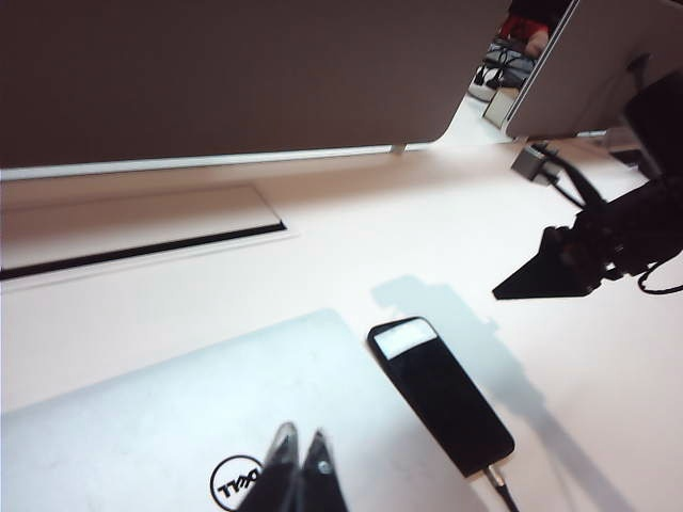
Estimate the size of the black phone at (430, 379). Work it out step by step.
True span ≈ 16.2 cm
Opposite edges: (389, 323), (491, 463)
Span in pixels = √((491 - 389)² + (463 - 323)²) = 173 px
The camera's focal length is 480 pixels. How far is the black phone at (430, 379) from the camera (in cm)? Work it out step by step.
Distance from the camera = focal length · true span / span in pixels = 480 · 16.2 / 173 = 44.9 cm
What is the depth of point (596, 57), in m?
0.989
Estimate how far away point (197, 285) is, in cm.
48.1
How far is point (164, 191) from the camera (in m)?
0.573
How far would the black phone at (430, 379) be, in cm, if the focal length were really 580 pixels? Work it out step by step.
Distance from the camera = focal length · true span / span in pixels = 580 · 16.2 / 173 = 54.3 cm
